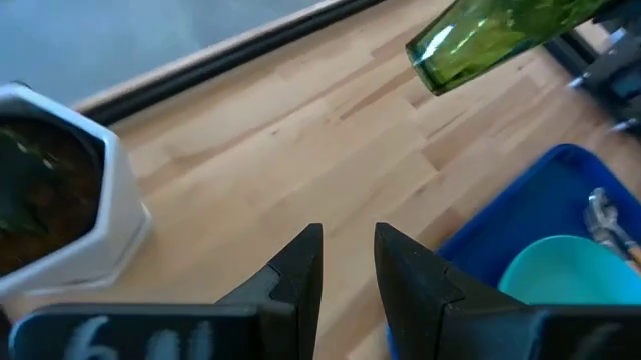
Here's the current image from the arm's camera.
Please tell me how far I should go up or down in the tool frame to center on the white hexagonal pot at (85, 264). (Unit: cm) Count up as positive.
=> -8.3
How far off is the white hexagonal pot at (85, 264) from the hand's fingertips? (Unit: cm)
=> 22.9
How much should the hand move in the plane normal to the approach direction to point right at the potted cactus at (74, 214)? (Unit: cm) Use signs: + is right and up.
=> [-18.0, -4.0]
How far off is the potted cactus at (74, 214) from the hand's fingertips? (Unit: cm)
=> 21.0
